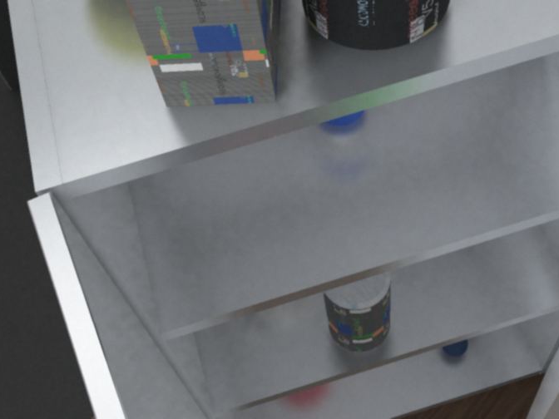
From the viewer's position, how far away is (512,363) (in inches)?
41.58

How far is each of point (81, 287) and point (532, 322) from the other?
0.75m

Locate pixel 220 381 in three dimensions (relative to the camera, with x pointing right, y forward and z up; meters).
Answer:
(-0.063, 0.853, -0.183)

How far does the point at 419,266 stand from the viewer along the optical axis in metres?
0.89

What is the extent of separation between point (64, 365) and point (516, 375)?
1.36 metres

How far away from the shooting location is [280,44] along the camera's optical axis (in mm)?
481

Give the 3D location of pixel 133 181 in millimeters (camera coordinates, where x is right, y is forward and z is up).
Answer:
(-131, 720, 25)

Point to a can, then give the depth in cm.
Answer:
(359, 313), 75.7 cm

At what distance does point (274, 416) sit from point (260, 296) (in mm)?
456

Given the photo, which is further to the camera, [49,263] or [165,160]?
[165,160]

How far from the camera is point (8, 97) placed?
8.434ft

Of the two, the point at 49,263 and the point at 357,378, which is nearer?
the point at 49,263

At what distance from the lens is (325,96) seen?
0.46 metres

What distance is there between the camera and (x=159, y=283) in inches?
26.16

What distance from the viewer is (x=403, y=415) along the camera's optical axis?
3.422 ft

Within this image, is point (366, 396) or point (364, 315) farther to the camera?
point (366, 396)

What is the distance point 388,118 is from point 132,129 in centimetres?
32.1

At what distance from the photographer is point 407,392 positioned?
3.453 feet
